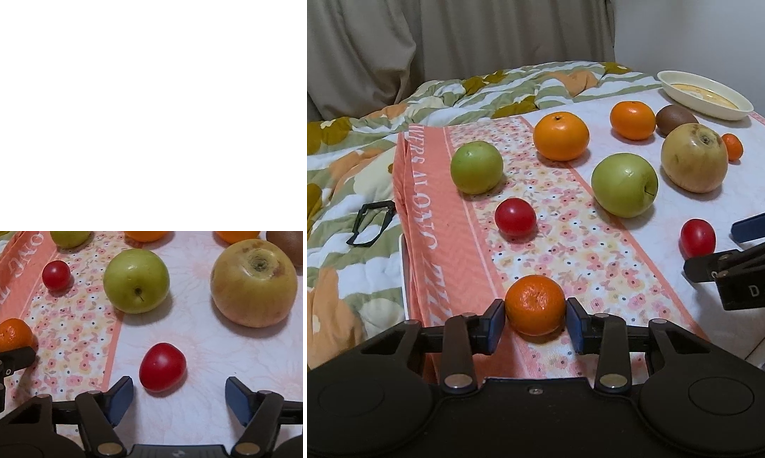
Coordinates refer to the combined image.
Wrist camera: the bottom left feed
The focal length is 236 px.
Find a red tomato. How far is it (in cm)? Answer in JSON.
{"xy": [163, 366], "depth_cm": 15.2}
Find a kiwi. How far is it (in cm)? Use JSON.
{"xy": [291, 240], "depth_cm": 21.1}
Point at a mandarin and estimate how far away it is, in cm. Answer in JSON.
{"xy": [13, 334], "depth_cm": 16.1}
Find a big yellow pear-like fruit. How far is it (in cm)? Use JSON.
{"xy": [254, 282], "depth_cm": 15.4}
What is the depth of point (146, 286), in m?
0.173
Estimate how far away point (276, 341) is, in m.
0.185
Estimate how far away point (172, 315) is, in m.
0.202
